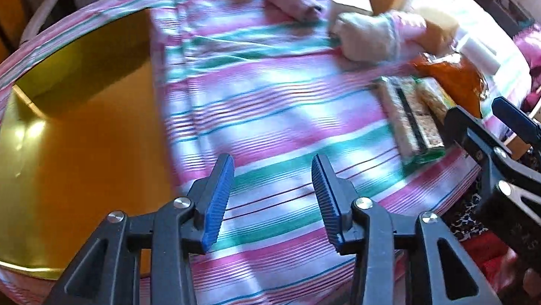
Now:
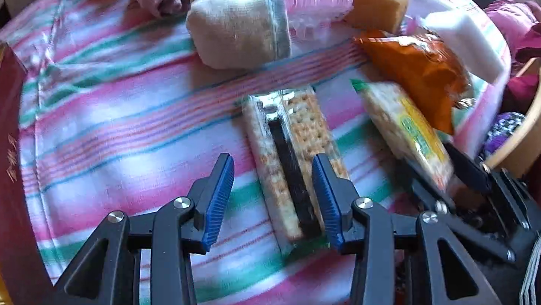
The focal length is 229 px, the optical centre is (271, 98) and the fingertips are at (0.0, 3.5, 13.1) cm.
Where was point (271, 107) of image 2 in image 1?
[396, 83]
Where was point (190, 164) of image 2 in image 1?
[351, 113]
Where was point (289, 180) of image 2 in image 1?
[410, 121]
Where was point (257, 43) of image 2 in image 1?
[383, 48]
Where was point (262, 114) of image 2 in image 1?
[393, 86]
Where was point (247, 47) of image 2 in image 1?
[377, 50]
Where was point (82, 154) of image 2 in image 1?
[262, 103]
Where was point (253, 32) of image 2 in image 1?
[381, 41]
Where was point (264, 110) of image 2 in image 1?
[393, 84]
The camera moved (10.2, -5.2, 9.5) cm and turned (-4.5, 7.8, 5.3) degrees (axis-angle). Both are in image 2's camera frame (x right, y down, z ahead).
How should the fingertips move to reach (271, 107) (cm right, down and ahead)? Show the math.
Same point in image 1: (396, 83)
Lens distortion: too large to triangulate
Estimated depth ≈ 14.5 cm
Right of the camera = (x − centre x) × depth ÷ focal length = (271 − 271) × 14.5 ÷ 229 = 0.0 cm
Down from the camera = (y − centre y) × depth ÷ focal length = (107 − 98) × 14.5 ÷ 229 = 0.6 cm
From the fingertips = (right, down, depth) − fingertips = (0.0, 0.6, 14.5) − (0.0, 3.5, 13.1) = (0.0, -2.9, 1.4) cm
Would the fingertips close on that exact spot? no
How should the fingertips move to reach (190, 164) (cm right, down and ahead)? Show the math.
Same point in image 1: (351, 113)
Lens distortion: too large to triangulate
Estimated depth ≈ 13.6 cm
Right of the camera ≈ -5.2 cm
Down from the camera ≈ 4.3 cm
From the fingertips = (right, down, depth) − fingertips = (-5.2, 4.3, 13.6) − (0.0, 3.5, 13.1) = (-5.2, 0.8, 0.5) cm
Would the fingertips close on that exact spot? no
